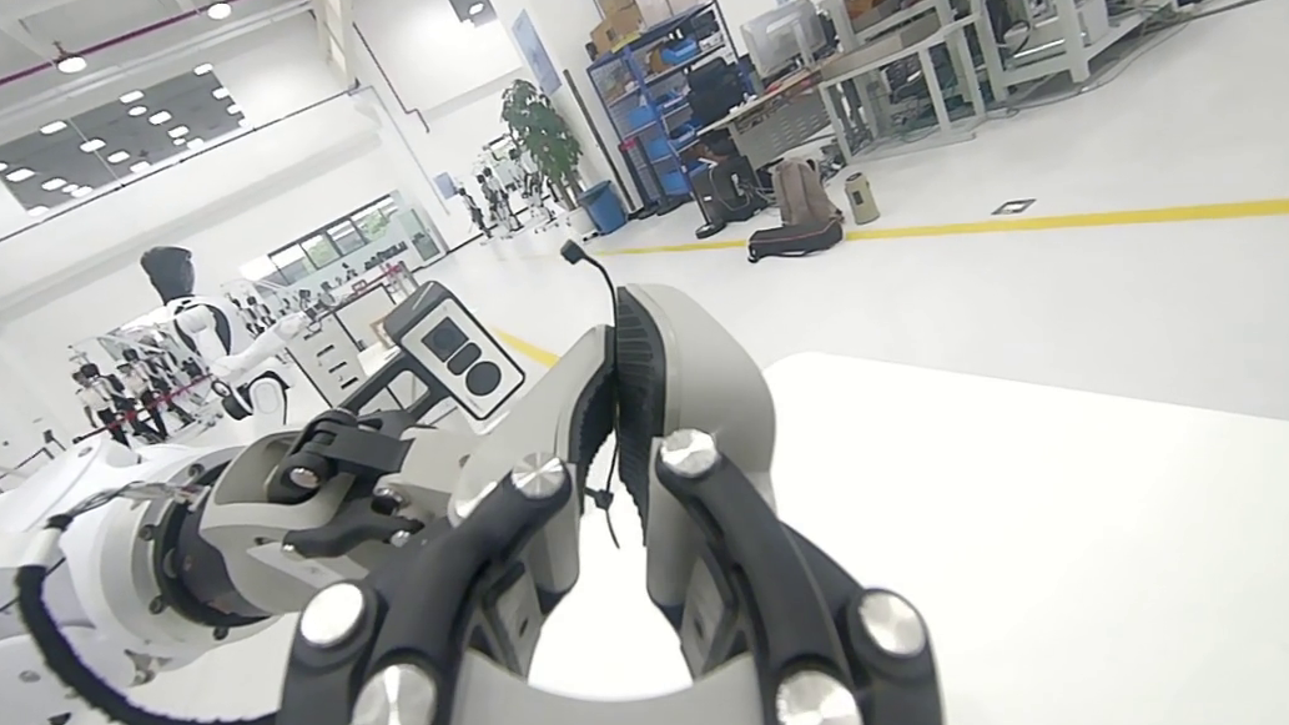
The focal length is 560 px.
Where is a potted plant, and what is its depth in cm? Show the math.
Location: (533, 122)
Endpoints: (505, 90), (578, 179)
Size in the image = √((578 − 505)² + (179 − 90)²) = 115 px
Physical size ≈ 114.1 cm
Depth = focal length × physical size / size in the image = 560 × 114.1 / 115 = 555.6 cm
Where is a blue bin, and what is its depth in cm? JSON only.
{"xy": [599, 200], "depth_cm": 559.6}
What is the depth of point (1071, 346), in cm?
156.7
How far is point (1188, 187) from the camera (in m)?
1.947
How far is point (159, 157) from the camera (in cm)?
644.3
